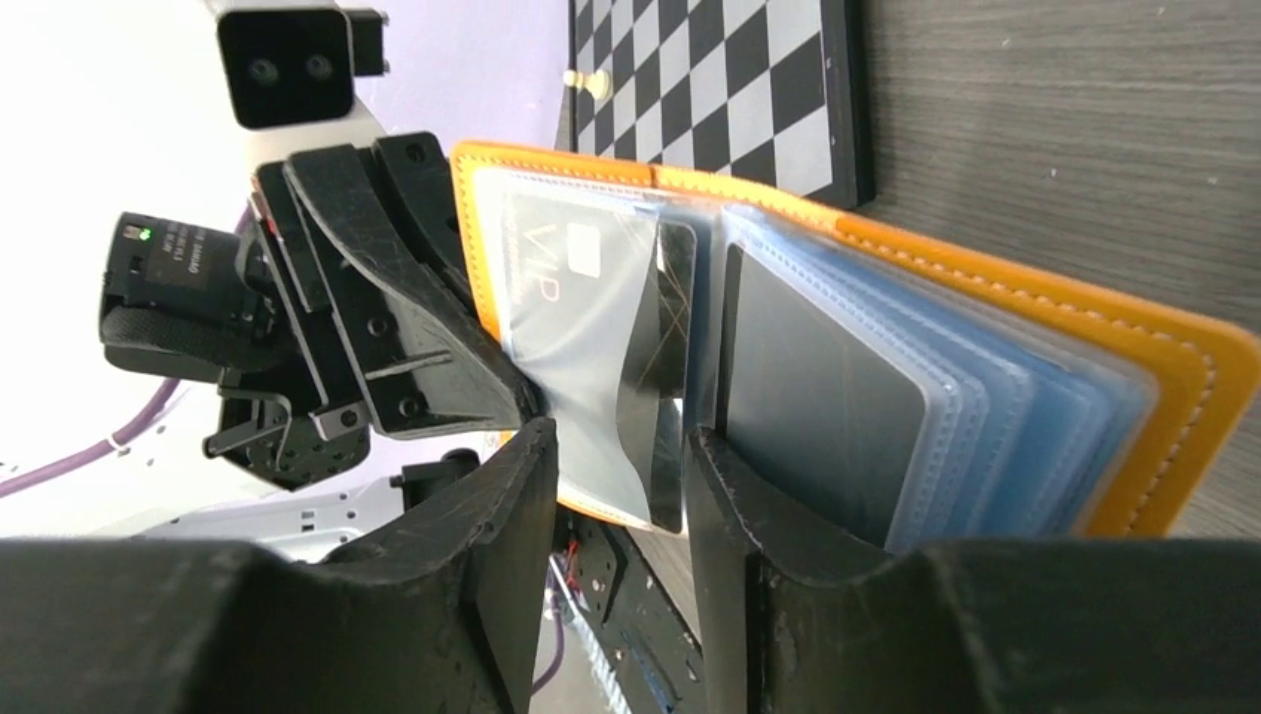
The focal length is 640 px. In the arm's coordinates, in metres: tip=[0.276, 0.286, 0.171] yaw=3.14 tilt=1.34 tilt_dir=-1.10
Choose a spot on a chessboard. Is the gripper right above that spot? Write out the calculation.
Chessboard: at (738, 73)
Where the gripper would land: (648, 432)
Gap right in the image ≈ -0.117 m (measured in the arm's xy plane; from this camera angle, the point appears right of the landing spot)
Gap up in the image ≈ 0.199 m
Image right, in the arm's axes = (cos(yaw), sin(yaw)) = (cos(3.14), sin(3.14)) = (-1.000, 0.002)
Image up, in the arm's axes = (-sin(yaw), cos(yaw)) = (-0.002, -1.000)
Move = gap right · image right + gap up · image up = -0.117 · (-1.000, 0.002) + 0.199 · (-0.002, -1.000) = (0.117, -0.199) m
New position = tip + move = (0.276, 0.286) + (0.117, -0.199) = (0.393, 0.087) m
Length of the move = √(0.117² + (-0.199)²) = 0.231 m
Lined up (within 0.02 m)? 0.231 ≥ 0.02, so no
